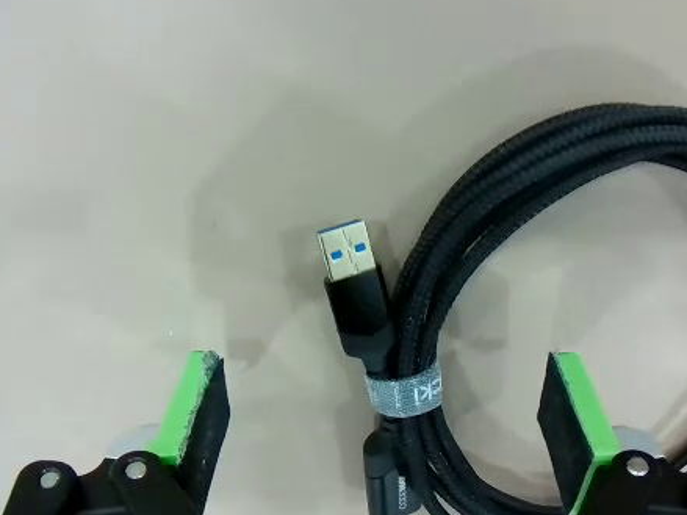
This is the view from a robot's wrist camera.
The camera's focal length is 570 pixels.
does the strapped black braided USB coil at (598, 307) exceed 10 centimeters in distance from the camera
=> yes
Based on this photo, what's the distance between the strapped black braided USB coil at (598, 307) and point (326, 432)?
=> It comes to 9.2 centimeters.
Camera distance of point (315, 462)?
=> I'd say 17.6 centimeters.
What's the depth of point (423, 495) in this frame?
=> Looks like 15.8 centimeters.
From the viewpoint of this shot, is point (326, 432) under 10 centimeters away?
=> no
